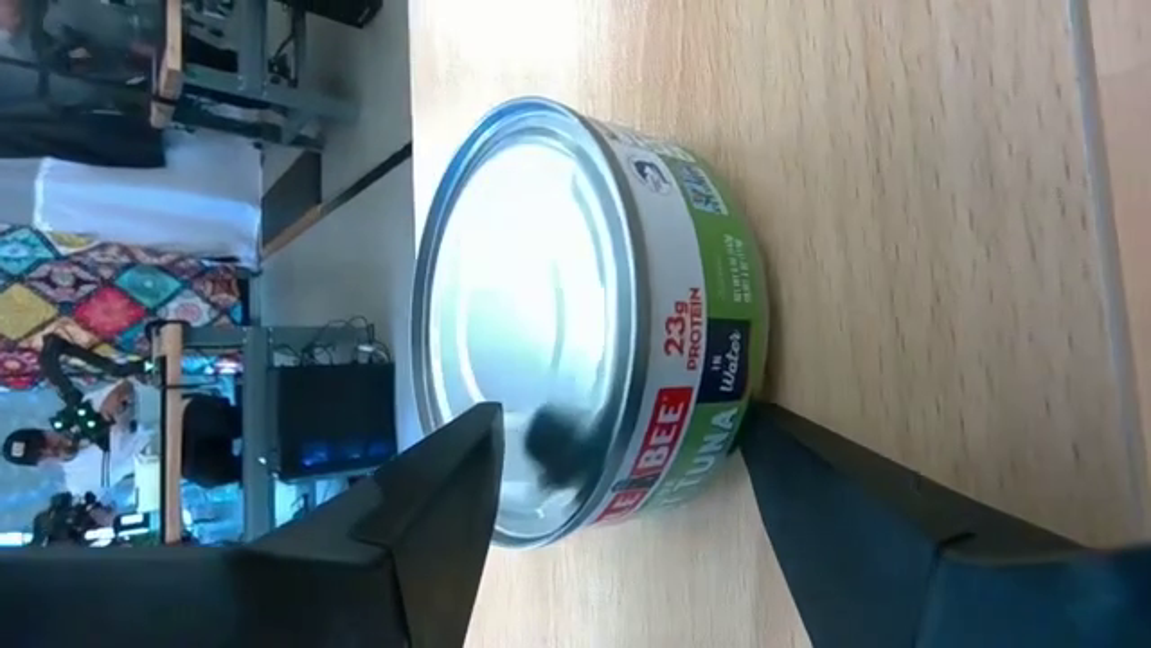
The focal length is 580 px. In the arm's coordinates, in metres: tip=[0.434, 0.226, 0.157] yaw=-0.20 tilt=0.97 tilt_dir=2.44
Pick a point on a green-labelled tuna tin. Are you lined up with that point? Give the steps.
Green-labelled tuna tin: at (594, 305)
Going straight down, the gripper lands at: (633, 431)
Offset right in the image ≈ 0.011 m (measured parallel to the ground, though from here the point appears left of the landing spot)
Offset up in the image ≈ 0.023 m
Image right, in the arm's axes = (cos(yaw), sin(yaw)) = (cos(-0.20), sin(-0.20)) = (0.980, -0.199)
Image up, in the arm's axes = (-sin(yaw), cos(yaw)) = (0.199, 0.980)
Move = offset right * image right + offset up * image up = 0.011 * (0.980, -0.199) + 0.023 * (0.199, 0.980) = (0.015, 0.020) m
Goal = tip + move = (0.434, 0.226) + (0.015, 0.020) = (0.449, 0.246) m
Length of the move = sqrt(0.015^2 + 0.020^2) = 0.025 m
Lined up (within 0.02 m)? 0.025 >= 0.02, so no
